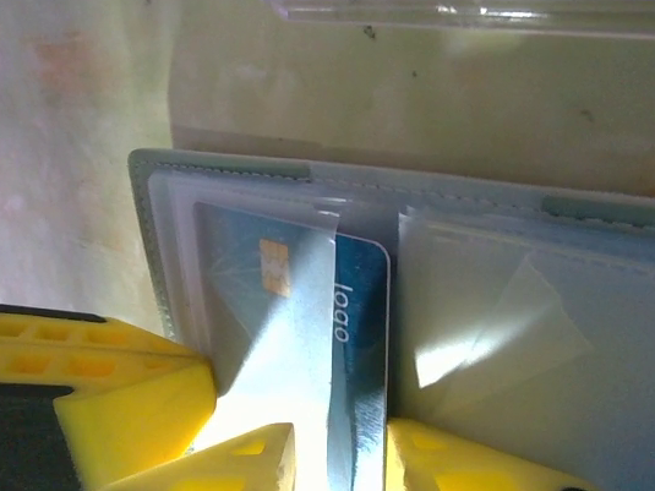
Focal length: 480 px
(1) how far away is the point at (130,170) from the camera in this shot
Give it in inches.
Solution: About 5.5 inches.
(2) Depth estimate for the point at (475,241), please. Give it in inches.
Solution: About 2.8 inches.
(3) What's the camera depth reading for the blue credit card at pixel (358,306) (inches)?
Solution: About 3.3 inches.
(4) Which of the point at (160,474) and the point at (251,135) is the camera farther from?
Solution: The point at (251,135).
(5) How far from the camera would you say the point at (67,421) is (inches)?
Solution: About 3.6 inches.
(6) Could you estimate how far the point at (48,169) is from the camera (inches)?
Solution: About 7.3 inches.
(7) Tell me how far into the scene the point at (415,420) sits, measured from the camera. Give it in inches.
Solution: About 3.4 inches.
